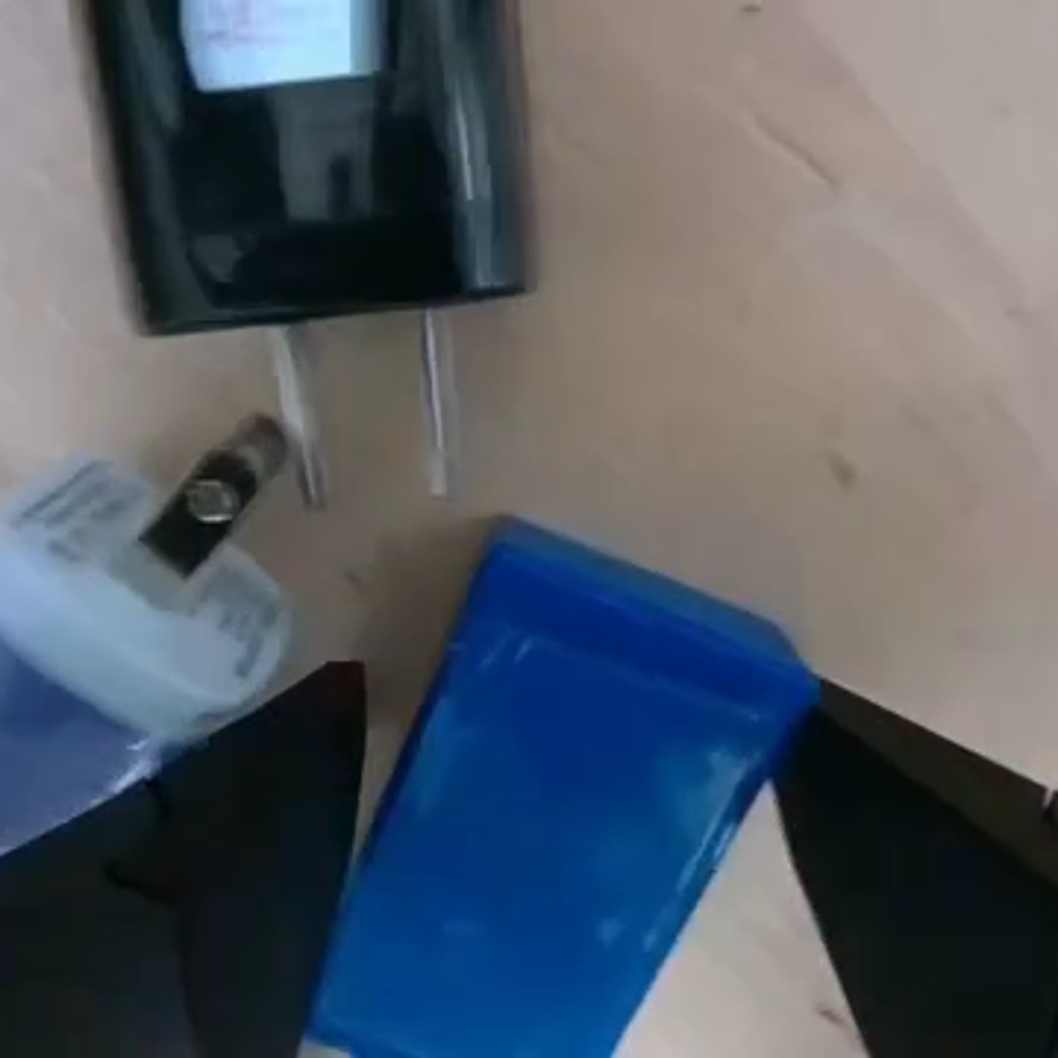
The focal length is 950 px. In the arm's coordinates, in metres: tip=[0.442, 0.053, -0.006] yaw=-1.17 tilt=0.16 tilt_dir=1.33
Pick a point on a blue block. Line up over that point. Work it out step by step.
Blue block: at (621, 700)
Going straight down, the gripper lands at: (564, 703)
Error right in the image ≈ 0.006 m
Error up in the image ≈ 0.007 m
Image right, in the arm's axes = (cos(yaw), sin(yaw)) = (cos(-1.17), sin(-1.17)) = (0.390, -0.921)
Image up, in the arm's axes = (-sin(yaw), cos(yaw)) = (0.921, 0.390)
Move = error right · image right + error up · image up = 0.006 · (0.390, -0.921) + 0.007 · (0.921, 0.390) = (0.009, -0.003) m
New position = tip + move = (0.442, 0.053) + (0.009, -0.003) = (0.451, 0.050) m
Length of the move = √(0.009² + (-0.003)²) = 0.009 m
Already lined up (within 0.02 m)? 0.009 < 0.02, so yes
